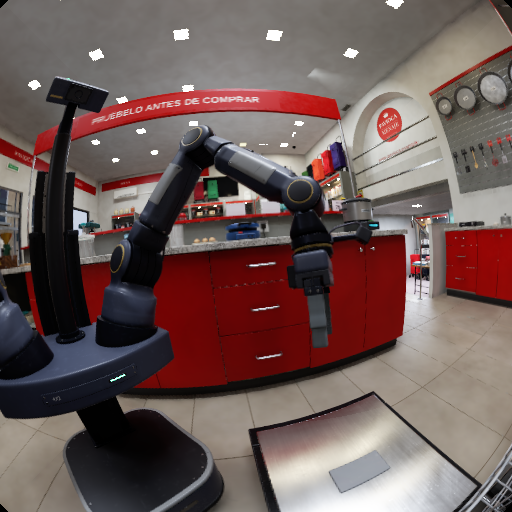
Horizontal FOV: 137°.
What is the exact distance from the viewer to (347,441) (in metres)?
0.507

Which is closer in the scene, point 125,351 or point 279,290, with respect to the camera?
point 125,351

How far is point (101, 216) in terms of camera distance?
22.384 ft

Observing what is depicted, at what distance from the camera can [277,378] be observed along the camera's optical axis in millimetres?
1181

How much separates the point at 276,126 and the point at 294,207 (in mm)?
6006

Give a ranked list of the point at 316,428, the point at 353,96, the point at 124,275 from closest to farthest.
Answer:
1. the point at 124,275
2. the point at 316,428
3. the point at 353,96

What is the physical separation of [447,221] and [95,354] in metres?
8.141

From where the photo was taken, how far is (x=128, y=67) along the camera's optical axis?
84.41 inches

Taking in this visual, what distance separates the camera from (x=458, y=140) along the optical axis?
1.791 m

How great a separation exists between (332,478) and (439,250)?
2890 mm

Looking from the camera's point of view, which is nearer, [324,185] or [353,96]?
[353,96]

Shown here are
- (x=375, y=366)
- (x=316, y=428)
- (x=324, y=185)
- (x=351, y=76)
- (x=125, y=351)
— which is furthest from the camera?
(x=324, y=185)

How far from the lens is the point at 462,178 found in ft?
6.324

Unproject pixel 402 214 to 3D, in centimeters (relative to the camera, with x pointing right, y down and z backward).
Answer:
(527.2, -149.3, -638.0)

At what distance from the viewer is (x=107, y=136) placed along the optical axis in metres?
4.039

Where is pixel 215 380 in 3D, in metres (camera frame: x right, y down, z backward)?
(-0.228, 0.701, -1.054)

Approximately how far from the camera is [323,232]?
319 mm

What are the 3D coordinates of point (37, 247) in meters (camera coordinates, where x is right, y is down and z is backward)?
(-0.590, -0.023, -0.364)

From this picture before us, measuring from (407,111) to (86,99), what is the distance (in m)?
4.970

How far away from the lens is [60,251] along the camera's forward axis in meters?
0.362

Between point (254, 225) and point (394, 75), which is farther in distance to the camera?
point (394, 75)

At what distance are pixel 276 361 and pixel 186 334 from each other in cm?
52.0

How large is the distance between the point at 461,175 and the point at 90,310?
14.090 feet
